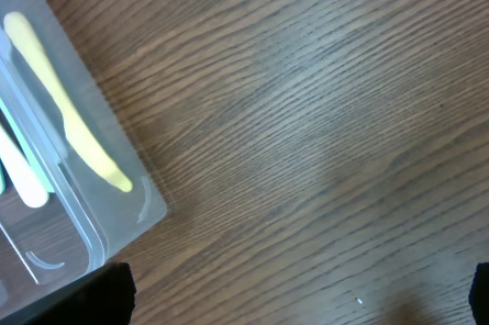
Input: How far apart are the jaw tips and the yellow utensil at [20, 32]? Reply in plain English.
Output: The yellow utensil at [20, 32] is located 331 mm from the end effector's fingertips.
